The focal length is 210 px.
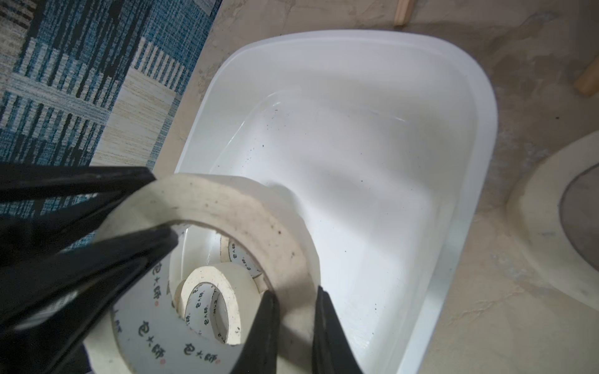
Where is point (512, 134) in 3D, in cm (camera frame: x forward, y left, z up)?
(18.9, -19.5, 4.2)

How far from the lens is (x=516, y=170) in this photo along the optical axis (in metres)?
0.183

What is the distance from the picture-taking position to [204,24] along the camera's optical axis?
0.563 meters

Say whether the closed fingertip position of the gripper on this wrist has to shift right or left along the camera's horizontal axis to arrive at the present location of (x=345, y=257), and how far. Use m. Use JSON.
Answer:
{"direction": "right", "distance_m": 0.058}

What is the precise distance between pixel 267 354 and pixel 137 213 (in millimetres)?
74

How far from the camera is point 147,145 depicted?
1.909 feet

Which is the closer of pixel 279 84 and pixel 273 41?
pixel 273 41

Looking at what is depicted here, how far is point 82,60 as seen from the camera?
17.22 inches

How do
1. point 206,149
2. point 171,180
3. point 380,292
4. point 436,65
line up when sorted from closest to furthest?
point 171,180 → point 436,65 → point 380,292 → point 206,149

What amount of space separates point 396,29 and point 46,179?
0.339m

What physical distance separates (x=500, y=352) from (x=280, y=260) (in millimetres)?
217

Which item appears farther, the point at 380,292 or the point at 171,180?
the point at 380,292

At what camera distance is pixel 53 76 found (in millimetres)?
419

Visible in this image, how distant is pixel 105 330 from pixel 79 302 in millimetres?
19

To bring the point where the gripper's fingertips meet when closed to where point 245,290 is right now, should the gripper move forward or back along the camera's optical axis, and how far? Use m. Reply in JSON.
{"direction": "forward", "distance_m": 0.140}

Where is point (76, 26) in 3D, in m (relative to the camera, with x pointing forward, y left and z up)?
(0.414, 0.434, 0.293)

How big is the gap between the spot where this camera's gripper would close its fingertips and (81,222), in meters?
0.108

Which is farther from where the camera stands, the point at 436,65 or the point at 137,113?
the point at 137,113

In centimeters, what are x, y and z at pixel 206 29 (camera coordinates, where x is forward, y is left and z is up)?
(57.0, 24.4, 39.4)

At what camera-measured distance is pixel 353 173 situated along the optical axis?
0.260 m

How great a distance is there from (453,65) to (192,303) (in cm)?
34.3

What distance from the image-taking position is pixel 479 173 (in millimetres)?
127

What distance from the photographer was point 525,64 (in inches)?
7.57

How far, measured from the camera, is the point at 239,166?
1.209 ft

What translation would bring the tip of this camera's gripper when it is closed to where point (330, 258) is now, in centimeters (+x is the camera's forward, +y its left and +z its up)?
(16.1, -4.2, -3.2)

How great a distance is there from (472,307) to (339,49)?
25.4cm

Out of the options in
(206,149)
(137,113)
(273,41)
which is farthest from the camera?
(137,113)
